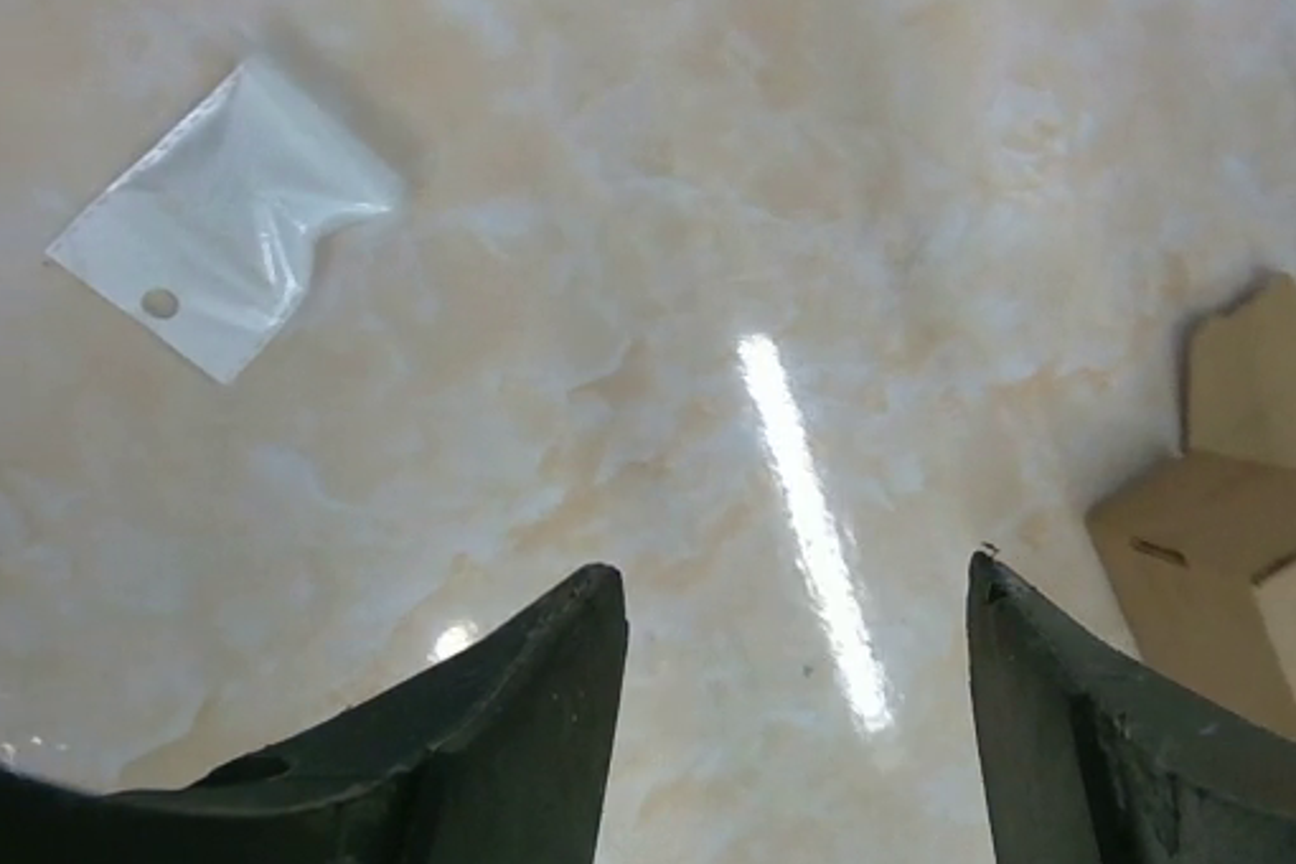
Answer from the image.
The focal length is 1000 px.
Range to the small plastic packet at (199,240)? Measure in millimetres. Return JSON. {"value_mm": 252}
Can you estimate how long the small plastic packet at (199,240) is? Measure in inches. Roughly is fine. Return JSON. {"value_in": 3}
